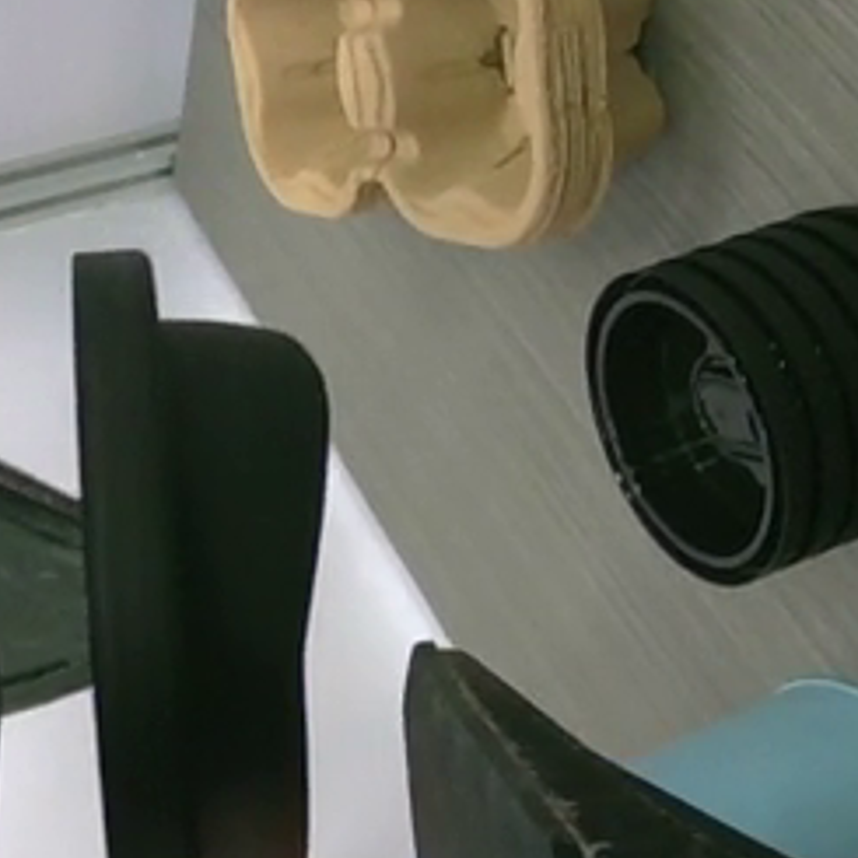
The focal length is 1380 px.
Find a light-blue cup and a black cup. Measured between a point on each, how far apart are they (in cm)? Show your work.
Light-blue cup: at (824, 775), depth: about 42.0 cm
Black cup: at (793, 383), depth: about 33.4 cm
Difference in the image plane: about 12.1 cm
Depth difference = 42.0 - 33.4 = 8.6 cm
Total distance = sqrt(difference in the image plane^2 + depth difference^2) = sqrt(12.1^2 + 8.6^2) = 14.8 cm
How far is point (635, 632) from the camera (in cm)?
55.8
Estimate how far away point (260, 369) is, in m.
0.14
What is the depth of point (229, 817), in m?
0.14
